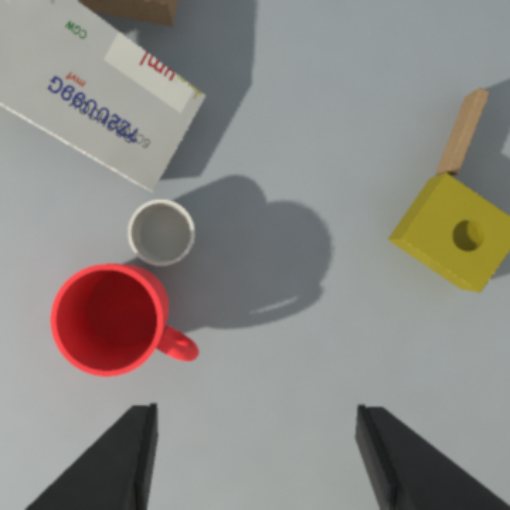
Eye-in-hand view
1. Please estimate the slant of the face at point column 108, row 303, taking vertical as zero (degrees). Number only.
90
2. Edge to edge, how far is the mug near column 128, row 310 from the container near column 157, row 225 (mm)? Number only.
6
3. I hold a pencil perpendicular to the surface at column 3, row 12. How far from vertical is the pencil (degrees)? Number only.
36
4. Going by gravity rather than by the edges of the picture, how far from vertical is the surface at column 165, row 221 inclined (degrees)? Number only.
90
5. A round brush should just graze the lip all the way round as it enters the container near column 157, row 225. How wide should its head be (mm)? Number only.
43
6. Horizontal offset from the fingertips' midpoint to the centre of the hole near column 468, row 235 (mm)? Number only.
178
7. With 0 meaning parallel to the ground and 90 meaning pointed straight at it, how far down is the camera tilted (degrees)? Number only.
87
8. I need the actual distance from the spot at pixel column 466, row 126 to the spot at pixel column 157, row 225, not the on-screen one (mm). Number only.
242
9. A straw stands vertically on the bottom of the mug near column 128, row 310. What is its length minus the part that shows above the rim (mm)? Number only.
88
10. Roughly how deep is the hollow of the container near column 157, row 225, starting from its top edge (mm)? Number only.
38
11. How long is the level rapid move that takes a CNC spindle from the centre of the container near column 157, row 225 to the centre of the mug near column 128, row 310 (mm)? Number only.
65
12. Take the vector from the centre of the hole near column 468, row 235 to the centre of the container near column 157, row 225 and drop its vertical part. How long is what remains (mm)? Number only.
222
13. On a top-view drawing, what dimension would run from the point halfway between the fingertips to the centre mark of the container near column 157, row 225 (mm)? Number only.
62
